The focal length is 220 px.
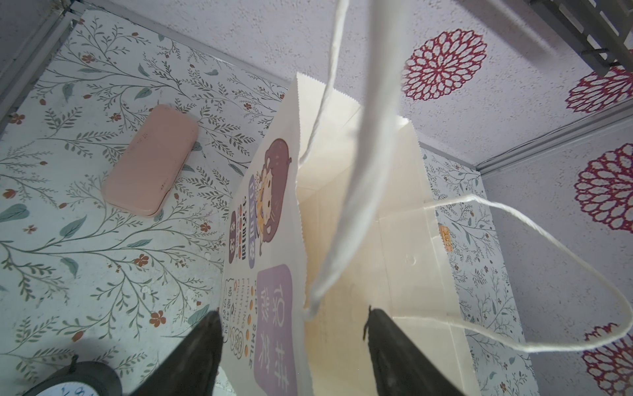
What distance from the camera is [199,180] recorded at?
0.371 meters

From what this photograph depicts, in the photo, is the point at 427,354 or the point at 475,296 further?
the point at 475,296

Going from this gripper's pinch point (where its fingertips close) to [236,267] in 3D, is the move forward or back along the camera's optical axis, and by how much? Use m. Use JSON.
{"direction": "forward", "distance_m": 0.148}

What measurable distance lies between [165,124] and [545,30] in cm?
70.7

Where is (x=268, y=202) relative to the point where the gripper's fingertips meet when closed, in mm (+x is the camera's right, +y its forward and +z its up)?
(-20, 63, 47)

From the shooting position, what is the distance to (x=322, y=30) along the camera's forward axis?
17.76 inches

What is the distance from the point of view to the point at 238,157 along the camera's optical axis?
1.354ft

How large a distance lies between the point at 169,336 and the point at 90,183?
0.735 ft

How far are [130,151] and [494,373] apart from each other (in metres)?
0.836

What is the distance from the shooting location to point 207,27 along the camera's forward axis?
45.7cm

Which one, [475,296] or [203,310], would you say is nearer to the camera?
[203,310]

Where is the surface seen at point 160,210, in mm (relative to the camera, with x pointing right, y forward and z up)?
(-206, 332, -20)

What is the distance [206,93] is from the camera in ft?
1.404

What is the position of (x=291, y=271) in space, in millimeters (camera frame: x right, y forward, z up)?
(-3, 110, -35)

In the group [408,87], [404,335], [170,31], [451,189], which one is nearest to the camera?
[404,335]

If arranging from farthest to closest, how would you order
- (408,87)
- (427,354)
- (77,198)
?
(408,87), (77,198), (427,354)

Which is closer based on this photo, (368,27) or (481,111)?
(368,27)

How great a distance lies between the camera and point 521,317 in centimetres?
64.9

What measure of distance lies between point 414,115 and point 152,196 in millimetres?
666

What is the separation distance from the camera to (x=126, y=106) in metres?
0.361

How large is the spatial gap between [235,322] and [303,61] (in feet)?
1.667

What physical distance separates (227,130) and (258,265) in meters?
0.325

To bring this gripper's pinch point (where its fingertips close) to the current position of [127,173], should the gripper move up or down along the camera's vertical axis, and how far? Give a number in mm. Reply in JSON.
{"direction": "up", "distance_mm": 81}

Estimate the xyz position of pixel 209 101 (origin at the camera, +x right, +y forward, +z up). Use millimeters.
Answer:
(-170, 426, 171)

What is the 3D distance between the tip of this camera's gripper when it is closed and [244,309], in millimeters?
107

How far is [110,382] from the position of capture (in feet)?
0.793

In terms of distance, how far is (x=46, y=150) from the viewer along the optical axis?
300 millimetres
